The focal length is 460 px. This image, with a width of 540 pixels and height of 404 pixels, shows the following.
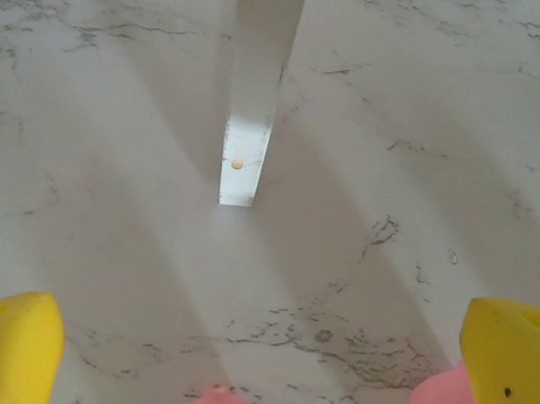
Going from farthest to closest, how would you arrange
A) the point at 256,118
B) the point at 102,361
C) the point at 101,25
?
the point at 101,25
the point at 102,361
the point at 256,118

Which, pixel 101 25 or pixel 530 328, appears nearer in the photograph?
pixel 530 328

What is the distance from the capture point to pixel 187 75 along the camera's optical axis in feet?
0.596

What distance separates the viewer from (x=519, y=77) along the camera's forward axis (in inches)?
8.16

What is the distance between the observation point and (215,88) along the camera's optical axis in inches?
7.14

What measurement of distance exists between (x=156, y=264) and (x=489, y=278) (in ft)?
0.392

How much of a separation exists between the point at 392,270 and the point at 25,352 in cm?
12.1

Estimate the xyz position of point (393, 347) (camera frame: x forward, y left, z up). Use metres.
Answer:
(0.156, -0.041, -0.048)

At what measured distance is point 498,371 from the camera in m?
0.084

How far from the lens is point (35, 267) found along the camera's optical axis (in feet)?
0.483

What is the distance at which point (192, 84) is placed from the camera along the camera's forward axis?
180mm

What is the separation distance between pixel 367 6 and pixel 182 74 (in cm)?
9.4

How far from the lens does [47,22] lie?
18.1 cm

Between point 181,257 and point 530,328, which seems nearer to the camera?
point 530,328

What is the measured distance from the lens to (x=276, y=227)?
165 mm

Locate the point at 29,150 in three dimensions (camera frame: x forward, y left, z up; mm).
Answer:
(161, 86, 19)

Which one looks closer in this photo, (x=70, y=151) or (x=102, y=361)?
(x=102, y=361)

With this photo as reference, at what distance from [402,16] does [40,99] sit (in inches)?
6.38

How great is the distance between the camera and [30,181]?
0.157 m

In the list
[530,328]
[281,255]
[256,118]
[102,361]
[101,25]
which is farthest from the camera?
[101,25]

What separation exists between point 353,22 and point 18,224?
161 millimetres

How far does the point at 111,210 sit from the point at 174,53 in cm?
7.2

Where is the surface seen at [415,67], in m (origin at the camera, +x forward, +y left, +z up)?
(0.201, -0.064, 0.060)
